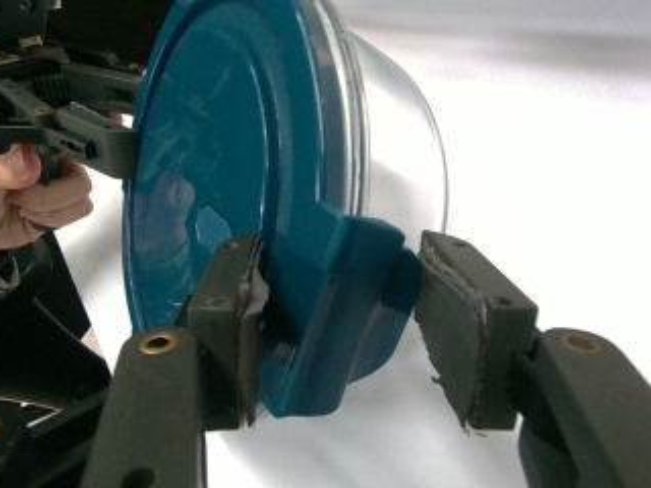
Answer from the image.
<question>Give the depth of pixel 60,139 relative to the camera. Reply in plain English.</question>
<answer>I'd say 18.4 cm.</answer>
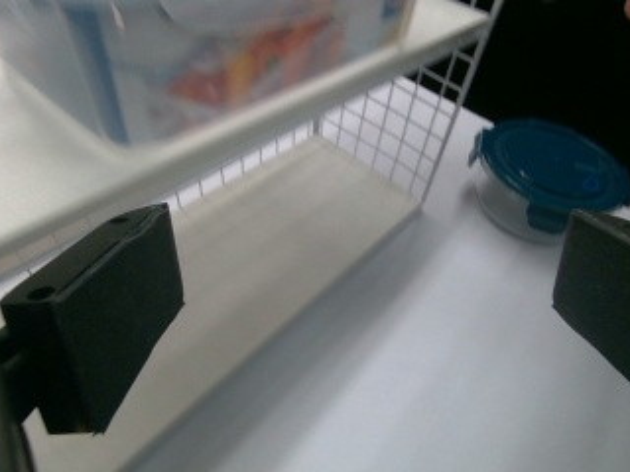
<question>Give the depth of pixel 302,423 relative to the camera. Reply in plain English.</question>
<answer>I'd say 29.7 cm.</answer>
